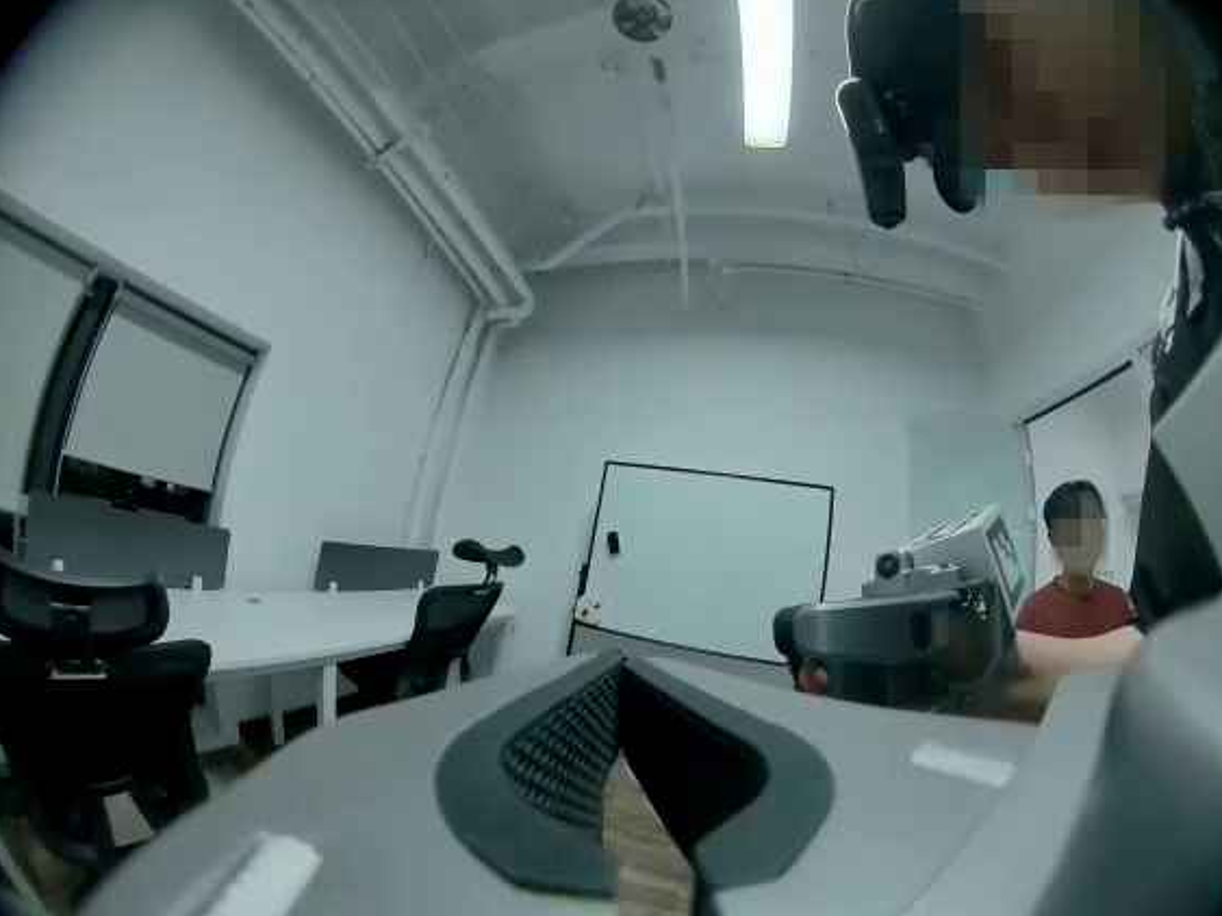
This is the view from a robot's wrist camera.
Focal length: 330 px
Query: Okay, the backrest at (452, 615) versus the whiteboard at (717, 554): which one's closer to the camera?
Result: the backrest
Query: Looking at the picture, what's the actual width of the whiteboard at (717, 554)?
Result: 1.19 m
